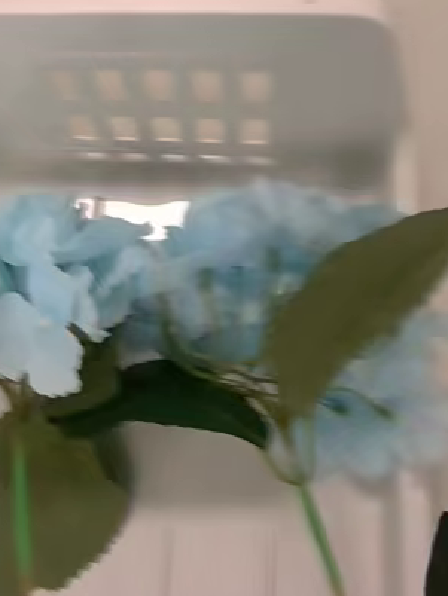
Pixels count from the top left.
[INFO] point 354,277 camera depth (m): 0.201
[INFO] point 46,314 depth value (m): 0.210
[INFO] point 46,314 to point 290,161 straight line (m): 0.187
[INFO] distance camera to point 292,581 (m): 0.300
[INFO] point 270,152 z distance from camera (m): 0.336
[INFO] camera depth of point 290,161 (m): 0.340
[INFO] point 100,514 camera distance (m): 0.304
